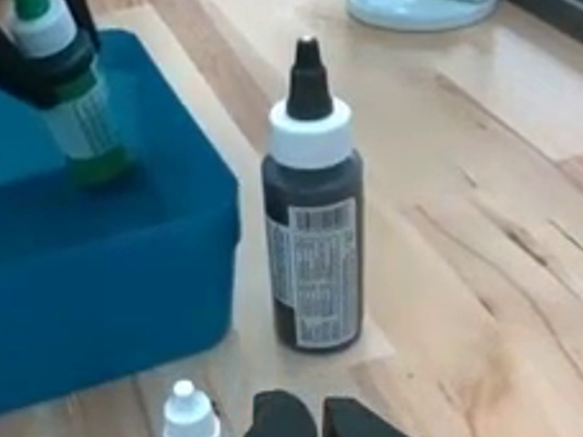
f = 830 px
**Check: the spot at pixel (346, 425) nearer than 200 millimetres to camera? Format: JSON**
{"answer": true}

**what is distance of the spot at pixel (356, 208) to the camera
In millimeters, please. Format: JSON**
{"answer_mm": 290}

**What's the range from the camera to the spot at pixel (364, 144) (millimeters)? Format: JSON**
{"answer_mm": 449}

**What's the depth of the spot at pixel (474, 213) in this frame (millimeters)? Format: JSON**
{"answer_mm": 392}

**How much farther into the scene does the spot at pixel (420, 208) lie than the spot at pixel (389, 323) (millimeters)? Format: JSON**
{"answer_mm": 65}

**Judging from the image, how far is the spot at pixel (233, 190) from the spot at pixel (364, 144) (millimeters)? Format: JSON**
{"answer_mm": 170}

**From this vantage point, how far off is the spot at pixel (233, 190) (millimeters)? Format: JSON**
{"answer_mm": 292}

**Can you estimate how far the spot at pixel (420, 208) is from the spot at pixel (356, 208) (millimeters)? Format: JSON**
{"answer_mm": 115}

